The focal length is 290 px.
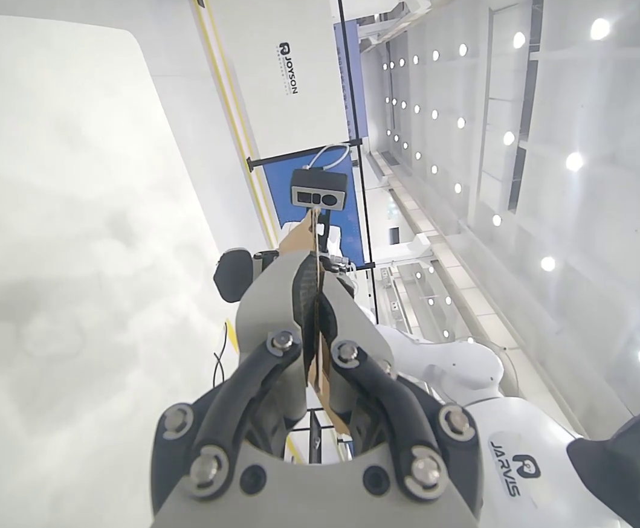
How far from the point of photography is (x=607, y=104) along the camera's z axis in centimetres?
297.5

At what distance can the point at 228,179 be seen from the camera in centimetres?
249.6

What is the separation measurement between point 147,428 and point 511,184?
5653 millimetres

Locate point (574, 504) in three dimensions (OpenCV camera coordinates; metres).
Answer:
(0.318, 0.298, 0.314)

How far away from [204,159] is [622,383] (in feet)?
17.007

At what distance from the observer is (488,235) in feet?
17.670

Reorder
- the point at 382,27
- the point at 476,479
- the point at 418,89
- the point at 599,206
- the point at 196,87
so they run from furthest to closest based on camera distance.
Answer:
the point at 418,89 → the point at 382,27 → the point at 599,206 → the point at 196,87 → the point at 476,479

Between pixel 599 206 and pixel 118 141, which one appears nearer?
pixel 118 141

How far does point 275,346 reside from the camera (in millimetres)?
89

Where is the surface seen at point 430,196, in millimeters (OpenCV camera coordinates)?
(2581, -1585, 6789)

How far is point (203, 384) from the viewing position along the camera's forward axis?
568 millimetres

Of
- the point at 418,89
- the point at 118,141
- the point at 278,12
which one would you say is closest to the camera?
the point at 118,141

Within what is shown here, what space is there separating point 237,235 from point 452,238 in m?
5.173

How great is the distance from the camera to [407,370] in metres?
0.610

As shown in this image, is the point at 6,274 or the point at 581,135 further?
the point at 581,135

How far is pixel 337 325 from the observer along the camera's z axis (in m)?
0.099

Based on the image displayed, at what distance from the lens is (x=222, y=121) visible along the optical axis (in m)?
2.577

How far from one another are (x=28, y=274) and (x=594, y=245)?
4834 mm

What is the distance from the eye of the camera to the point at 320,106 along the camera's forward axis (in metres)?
2.757

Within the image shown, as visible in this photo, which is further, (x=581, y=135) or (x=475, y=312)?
(x=475, y=312)

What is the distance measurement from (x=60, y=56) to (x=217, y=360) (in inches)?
22.76

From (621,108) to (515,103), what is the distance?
5.157ft

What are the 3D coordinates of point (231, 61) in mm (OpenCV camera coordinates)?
(-805, -1835, 2623)
